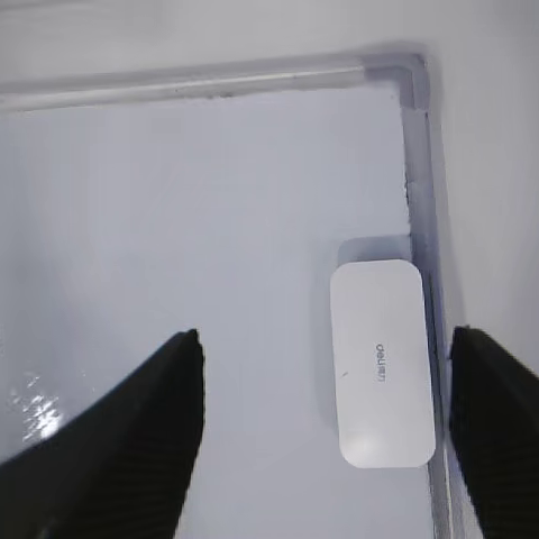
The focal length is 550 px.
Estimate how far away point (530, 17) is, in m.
0.396
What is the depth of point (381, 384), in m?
0.343
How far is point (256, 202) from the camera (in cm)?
39.7
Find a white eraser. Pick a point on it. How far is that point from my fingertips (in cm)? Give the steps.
Where the fingertips would meet: pixel (325, 364), depth ≈ 12.1 cm
White eraser: pixel (384, 392), depth ≈ 34.3 cm
Forward = object depth − fingertip depth = 34.3 − 12.1 = 22.2 cm
Right of the fingertips ≈ 3.5 cm
Down from the fingertips ≈ 6.4 cm
Straight-line distance = √(forward² + right² + down²) = √(22.2² + 3.5² + 6.4²) = 23.4 cm
